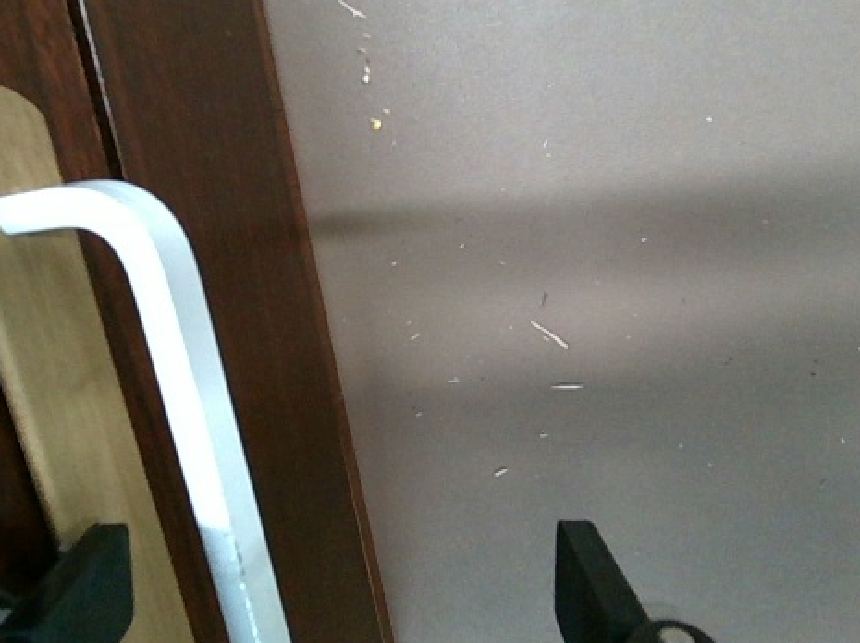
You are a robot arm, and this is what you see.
Q1. Say whether the handle at <121, 213> is left of the gripper. (yes/no)
A1. Yes

Q2. Looking at this wrist-camera photo, should the end effector go up or down to be pointed right at the handle at <121, 213>?
A2. Up

